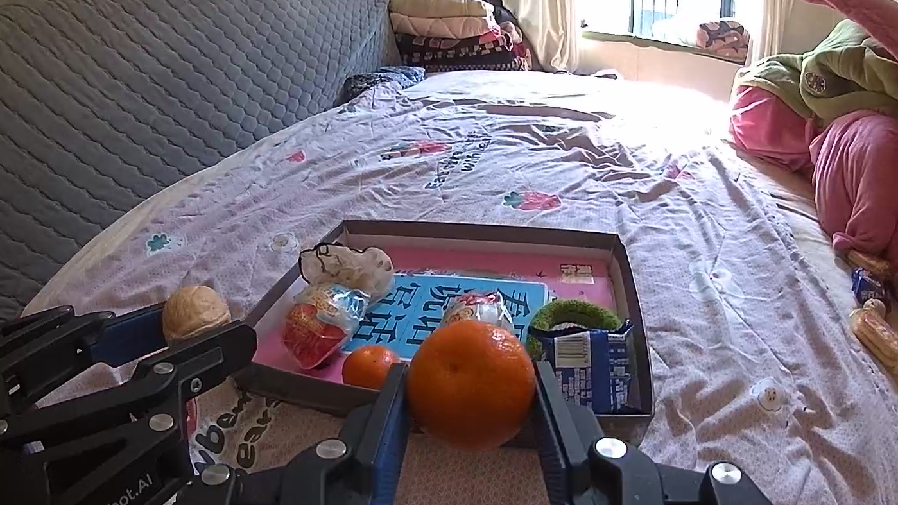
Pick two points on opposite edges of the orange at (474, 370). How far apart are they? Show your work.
True size ≈ 3.5 cm
Opposite edges: (450, 442), (491, 324)
Apparent size = √((491 - 450)² + (442 - 324)²) = 125 px
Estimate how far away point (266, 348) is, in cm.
29.3
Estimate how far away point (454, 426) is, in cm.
9.8
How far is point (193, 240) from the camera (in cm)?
44.8
